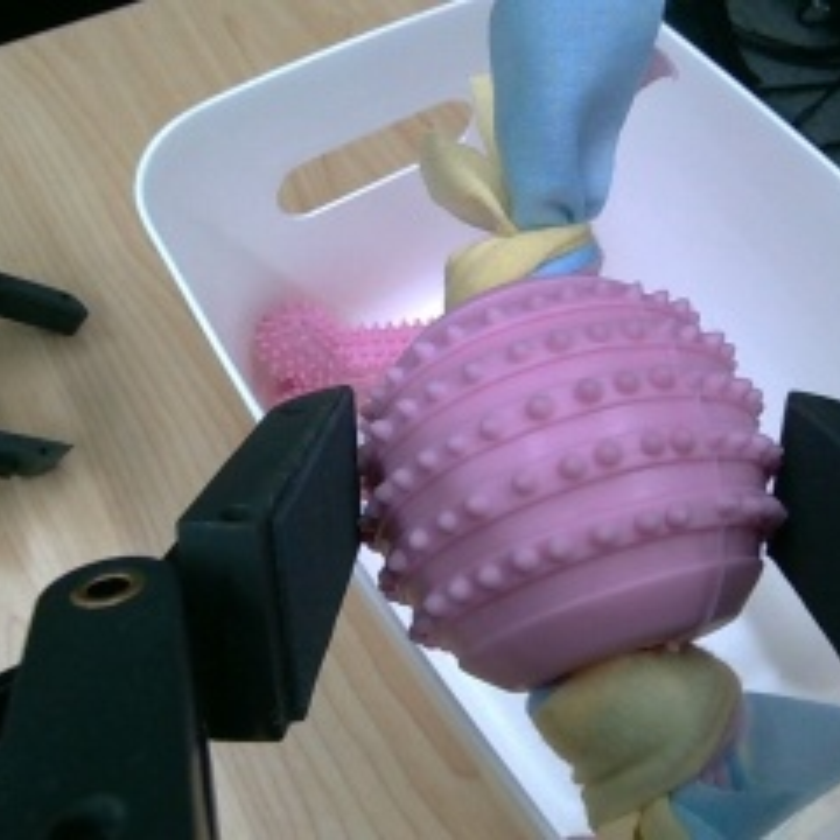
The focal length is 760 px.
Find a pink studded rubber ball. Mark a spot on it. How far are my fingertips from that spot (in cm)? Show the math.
Where the fingertips would meet: pixel (566, 463), depth ≈ 11.2 cm
Pink studded rubber ball: pixel (572, 460), depth ≈ 8.2 cm
Forward = object depth − fingertip depth = 8.2 − 11.2 = -3.0 cm
Right of the fingertips ≈ -0.2 cm
Down from the fingertips ≈ -0.2 cm
Straight-line distance = √(forward² + right² + down²) = √((-3.0)² + (-0.2)² + (-0.2)²) = 3.0 cm
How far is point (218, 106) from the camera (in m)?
0.226
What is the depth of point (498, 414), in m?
0.086
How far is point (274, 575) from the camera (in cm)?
7.1
